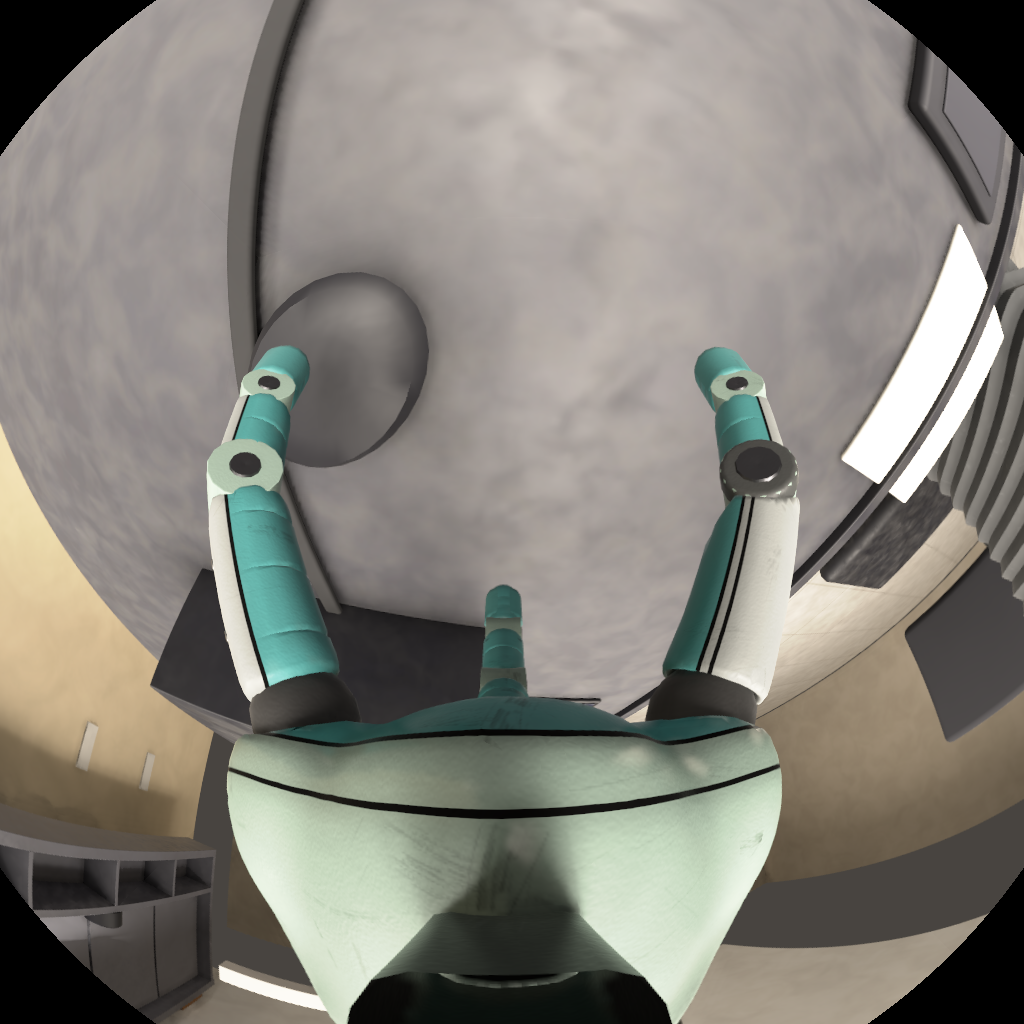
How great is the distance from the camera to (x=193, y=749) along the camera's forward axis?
1853 mm

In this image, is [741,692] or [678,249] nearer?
[741,692]

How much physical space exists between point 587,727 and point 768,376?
9.32 inches

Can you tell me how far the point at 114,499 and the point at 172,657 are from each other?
0.570ft

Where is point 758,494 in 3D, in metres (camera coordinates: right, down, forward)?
(0.048, -0.003, 0.063)

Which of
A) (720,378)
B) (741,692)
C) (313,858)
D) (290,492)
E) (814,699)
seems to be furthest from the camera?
(814,699)

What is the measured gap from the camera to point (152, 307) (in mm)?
129

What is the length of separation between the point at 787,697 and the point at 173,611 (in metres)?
6.24

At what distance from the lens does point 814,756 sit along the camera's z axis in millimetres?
3312

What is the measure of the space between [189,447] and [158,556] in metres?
0.20

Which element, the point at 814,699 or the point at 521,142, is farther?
the point at 814,699

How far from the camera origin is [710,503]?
9.95 inches

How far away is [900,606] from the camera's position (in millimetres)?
2389

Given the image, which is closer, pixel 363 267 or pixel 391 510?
pixel 363 267

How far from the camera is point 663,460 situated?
0.742 ft

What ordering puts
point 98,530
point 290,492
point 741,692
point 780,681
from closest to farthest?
point 741,692 < point 290,492 < point 98,530 < point 780,681

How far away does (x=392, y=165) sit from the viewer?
109 millimetres

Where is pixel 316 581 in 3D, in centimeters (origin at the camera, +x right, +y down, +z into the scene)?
(-16.5, 5.9, 28.5)

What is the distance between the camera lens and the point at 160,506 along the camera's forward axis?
23.7 cm

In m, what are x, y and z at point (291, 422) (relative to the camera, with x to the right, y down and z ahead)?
(-0.112, -0.045, 0.164)

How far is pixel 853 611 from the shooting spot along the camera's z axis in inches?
86.17

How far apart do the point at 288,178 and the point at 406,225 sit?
0.226ft

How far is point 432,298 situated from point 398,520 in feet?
0.50
